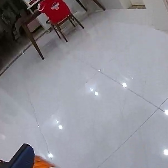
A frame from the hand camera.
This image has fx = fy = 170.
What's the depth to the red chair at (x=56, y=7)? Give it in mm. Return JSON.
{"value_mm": 2567}
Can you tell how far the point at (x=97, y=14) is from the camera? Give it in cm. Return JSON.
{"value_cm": 309.5}
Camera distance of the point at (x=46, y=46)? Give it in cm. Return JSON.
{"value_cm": 347.2}
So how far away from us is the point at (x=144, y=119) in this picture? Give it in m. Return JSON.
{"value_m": 1.009}
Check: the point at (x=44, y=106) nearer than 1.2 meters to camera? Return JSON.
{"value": false}
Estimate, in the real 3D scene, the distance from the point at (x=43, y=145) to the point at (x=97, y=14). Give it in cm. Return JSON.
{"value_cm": 255.9}
